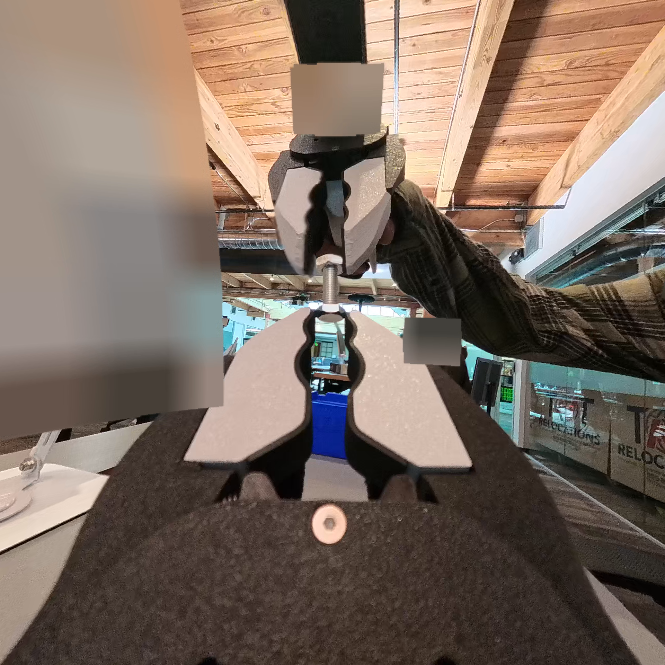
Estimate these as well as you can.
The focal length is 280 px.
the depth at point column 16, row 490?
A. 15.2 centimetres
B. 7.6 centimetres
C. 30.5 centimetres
C.
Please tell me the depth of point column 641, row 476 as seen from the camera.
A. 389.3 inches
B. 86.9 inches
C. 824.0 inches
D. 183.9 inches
B.
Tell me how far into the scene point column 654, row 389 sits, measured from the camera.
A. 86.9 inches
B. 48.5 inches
A.
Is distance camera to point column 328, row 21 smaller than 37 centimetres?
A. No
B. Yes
B.
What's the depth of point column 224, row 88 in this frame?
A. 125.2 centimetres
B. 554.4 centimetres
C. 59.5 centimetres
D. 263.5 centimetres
D.
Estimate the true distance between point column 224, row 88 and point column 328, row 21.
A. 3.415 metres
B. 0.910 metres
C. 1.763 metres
A.
